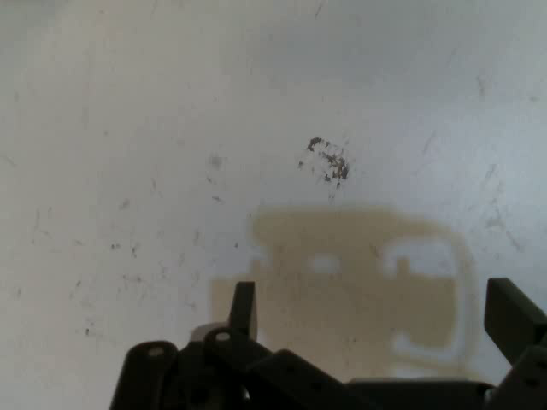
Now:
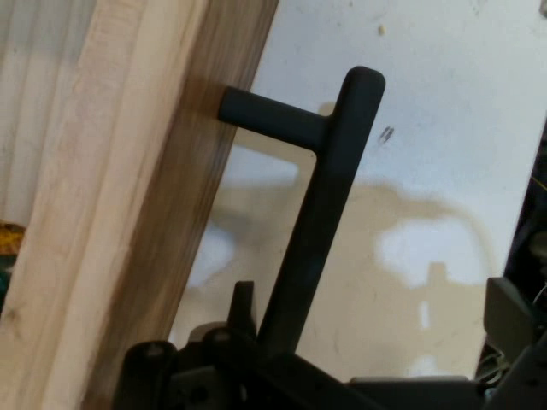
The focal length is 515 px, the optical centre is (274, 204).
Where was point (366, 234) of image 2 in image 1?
out of view
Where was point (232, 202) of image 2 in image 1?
out of view
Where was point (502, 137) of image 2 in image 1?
out of view
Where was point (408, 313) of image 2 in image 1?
out of view
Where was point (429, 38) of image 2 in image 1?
out of view
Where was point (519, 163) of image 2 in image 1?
out of view
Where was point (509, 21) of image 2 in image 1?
out of view
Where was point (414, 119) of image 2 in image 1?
out of view
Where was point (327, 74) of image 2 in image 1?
out of view
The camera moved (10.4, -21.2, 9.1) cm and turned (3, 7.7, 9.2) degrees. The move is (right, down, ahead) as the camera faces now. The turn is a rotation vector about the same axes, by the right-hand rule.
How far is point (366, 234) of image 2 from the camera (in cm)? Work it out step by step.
In image 1: out of view, so can't triangulate
Depth ≈ 25.3 cm
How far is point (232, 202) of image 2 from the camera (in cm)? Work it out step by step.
In image 1: out of view, so can't triangulate
Depth ≈ 25.7 cm
